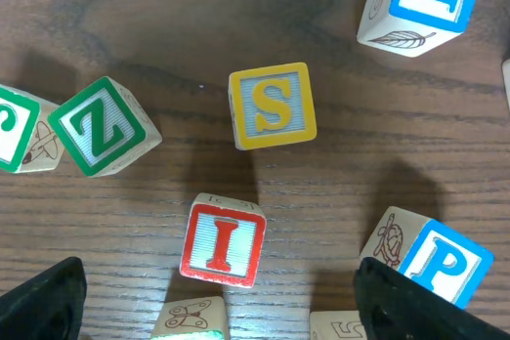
Jaw opening for the block at 270,96? Report lengths in centimetres. Round it. -> The block at 270,96: about 3cm.
